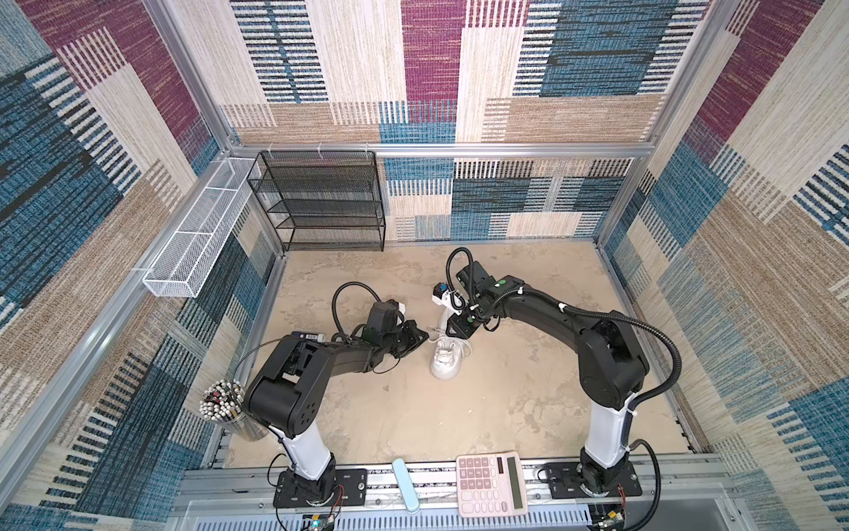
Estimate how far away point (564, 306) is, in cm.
56.6
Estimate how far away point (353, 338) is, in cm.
73.7
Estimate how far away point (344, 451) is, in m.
0.800
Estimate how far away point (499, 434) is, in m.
0.822
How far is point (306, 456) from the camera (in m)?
0.579
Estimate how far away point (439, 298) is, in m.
0.845
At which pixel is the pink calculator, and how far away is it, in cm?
(498, 478), 73.9 cm
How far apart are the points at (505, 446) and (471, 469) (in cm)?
10.2
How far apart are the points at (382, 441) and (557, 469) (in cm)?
41.2
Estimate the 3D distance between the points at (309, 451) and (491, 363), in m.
0.521
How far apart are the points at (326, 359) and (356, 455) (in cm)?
41.5
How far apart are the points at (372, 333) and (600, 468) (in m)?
0.532
